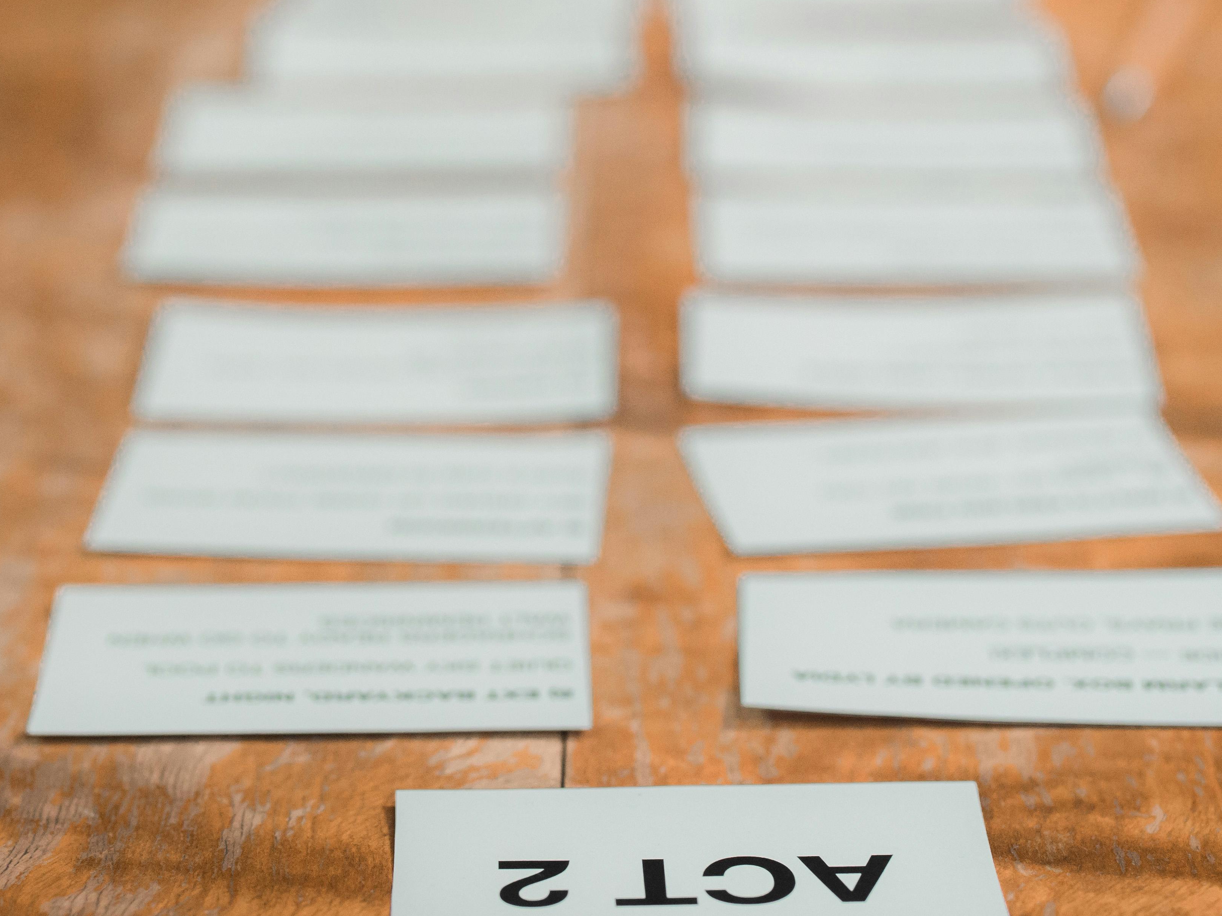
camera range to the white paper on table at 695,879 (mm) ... 508
